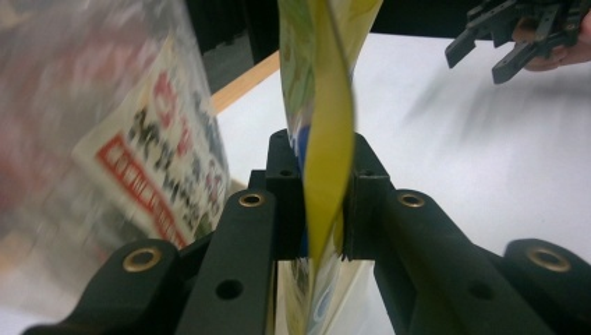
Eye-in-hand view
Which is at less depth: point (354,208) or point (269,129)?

Point (354,208)

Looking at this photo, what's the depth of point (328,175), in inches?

3.0 inches

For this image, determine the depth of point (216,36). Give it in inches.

102.0 inches

